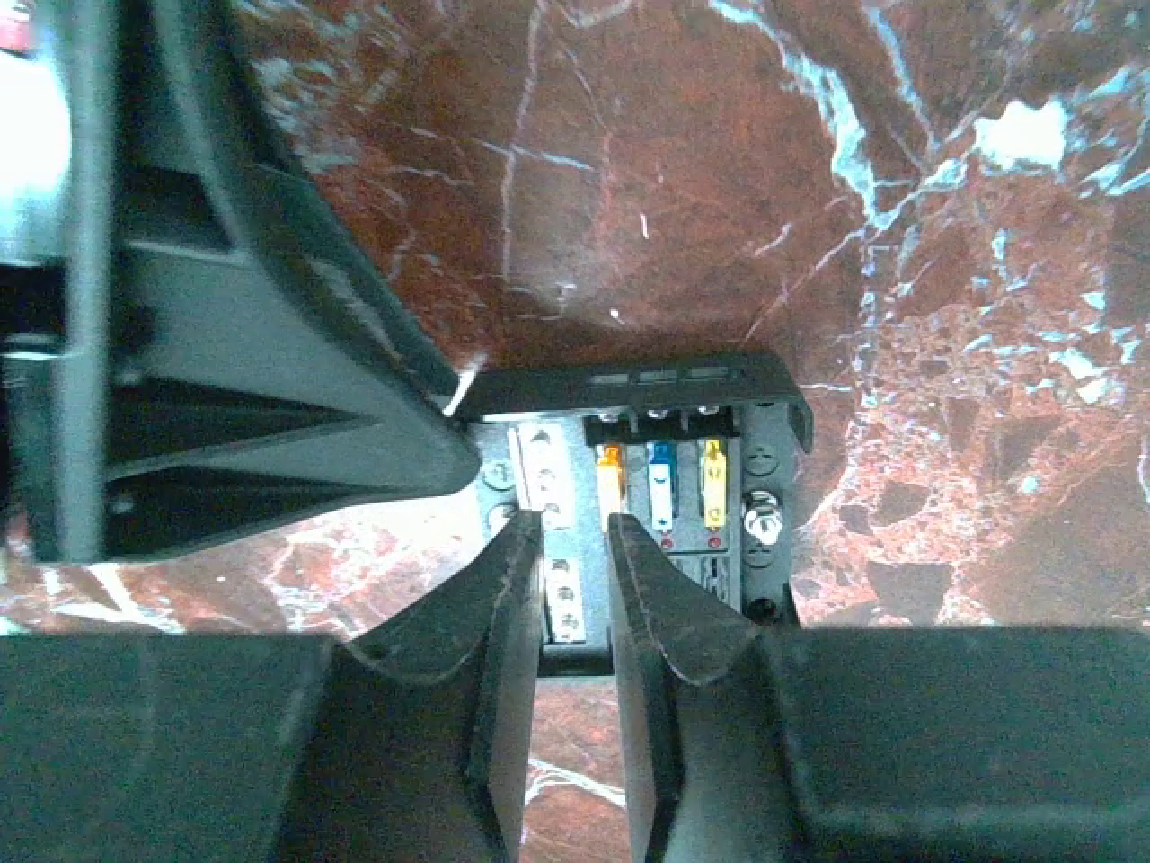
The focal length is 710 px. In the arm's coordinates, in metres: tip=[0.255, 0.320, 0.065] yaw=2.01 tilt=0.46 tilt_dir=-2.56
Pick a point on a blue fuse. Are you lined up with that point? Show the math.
Blue fuse: pixel (660, 468)
Where the gripper would land: (565, 460)
Error right in the picture ≈ 0.023 m
Error up in the picture ≈ -0.001 m
Picture right, in the arm's axes = (cos(yaw), sin(yaw)) = (cos(2.01), sin(2.01)) = (-0.425, 0.905)
Picture up, in the arm's axes = (-sin(yaw), cos(yaw)) = (-0.905, -0.425)
Move = error right × picture right + error up × picture up = 0.023 × (-0.425, 0.905) + (-0.001) × (-0.905, -0.425) = (-0.009, 0.021) m
Goal = tip + move = (0.255, 0.320) + (-0.009, 0.021) = (0.246, 0.341) m
Length of the move = √((-0.009)² + 0.021²) = 0.023 m
Lined up (within 0.02 m)? 0.023 ≥ 0.02, so no
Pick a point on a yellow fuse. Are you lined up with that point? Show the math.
Yellow fuse: pixel (712, 448)
Where the gripper would land: (565, 460)
Error right in the picture ≈ 0.035 m
Error up in the picture ≈ 0.004 m
Picture right, in the arm's axes = (cos(yaw), sin(yaw)) = (cos(2.01), sin(2.01)) = (-0.425, 0.905)
Picture up, in the arm's axes = (-sin(yaw), cos(yaw)) = (-0.905, -0.425)
Move = error right × picture right + error up × picture up = 0.035 × (-0.425, 0.905) + 0.004 × (-0.905, -0.425) = (-0.018, 0.030) m
Goal = tip + move = (0.255, 0.320) + (-0.018, 0.030) = (0.237, 0.350) m
Length of the move = √((-0.018)² + 0.030²) = 0.035 m
Lined up (within 0.02 m)? 0.035 ≥ 0.02, so no
